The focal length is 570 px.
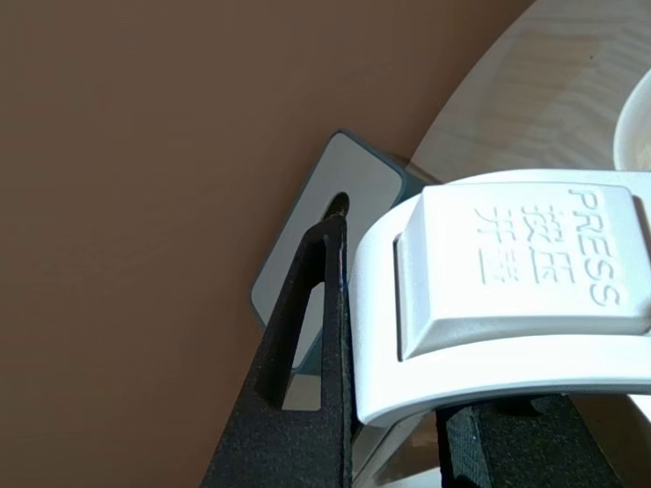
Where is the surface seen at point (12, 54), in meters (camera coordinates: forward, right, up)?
(0.364, -0.195, 0.118)

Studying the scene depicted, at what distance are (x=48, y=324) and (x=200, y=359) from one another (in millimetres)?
134

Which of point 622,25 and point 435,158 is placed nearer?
point 622,25

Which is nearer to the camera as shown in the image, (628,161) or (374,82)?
(628,161)

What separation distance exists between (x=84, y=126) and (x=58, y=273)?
0.374ft

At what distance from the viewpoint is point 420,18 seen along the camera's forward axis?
47.9cm

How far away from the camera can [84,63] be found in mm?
384

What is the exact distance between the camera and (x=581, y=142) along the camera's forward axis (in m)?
0.395

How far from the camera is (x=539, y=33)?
45.1 centimetres

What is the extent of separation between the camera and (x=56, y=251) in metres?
0.427

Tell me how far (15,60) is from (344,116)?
0.242 metres

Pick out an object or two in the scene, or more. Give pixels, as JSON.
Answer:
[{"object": "button marked PRESS", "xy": [521, 264]}]

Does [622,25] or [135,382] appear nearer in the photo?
[622,25]

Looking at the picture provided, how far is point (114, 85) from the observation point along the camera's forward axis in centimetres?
39.8

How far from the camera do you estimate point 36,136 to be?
0.389 m

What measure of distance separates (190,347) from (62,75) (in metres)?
0.249

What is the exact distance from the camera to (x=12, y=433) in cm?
47.1

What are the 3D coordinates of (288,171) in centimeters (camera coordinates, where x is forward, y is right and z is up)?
(48.4, -3.1, 6.0)
